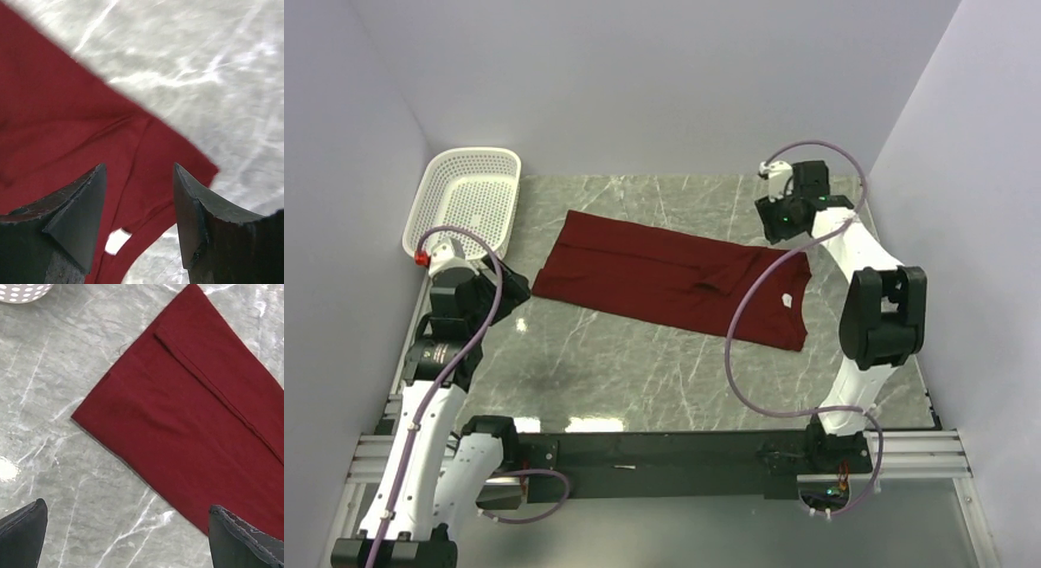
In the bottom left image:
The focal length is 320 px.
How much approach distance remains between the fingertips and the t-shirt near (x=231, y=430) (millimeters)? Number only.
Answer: 245
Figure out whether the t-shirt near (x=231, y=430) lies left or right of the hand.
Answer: right
